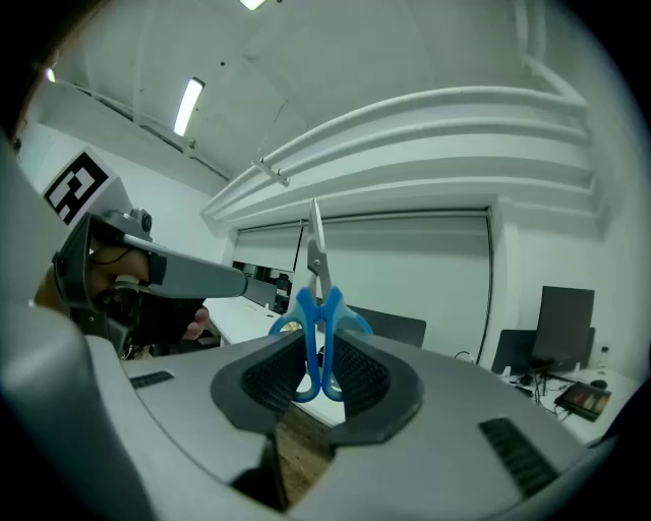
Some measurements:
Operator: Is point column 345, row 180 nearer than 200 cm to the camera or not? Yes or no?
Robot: Yes
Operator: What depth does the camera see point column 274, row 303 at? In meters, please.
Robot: Somewhere near 1.400 m.
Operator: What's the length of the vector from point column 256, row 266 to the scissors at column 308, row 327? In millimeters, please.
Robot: Somewhere around 2398 mm.
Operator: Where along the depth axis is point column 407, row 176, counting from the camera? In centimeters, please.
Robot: Point column 407, row 176 sits about 103.1 cm away.
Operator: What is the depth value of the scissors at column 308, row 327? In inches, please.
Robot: 4.0 in or so.
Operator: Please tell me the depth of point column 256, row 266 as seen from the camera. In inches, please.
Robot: About 89.1 in from the camera.
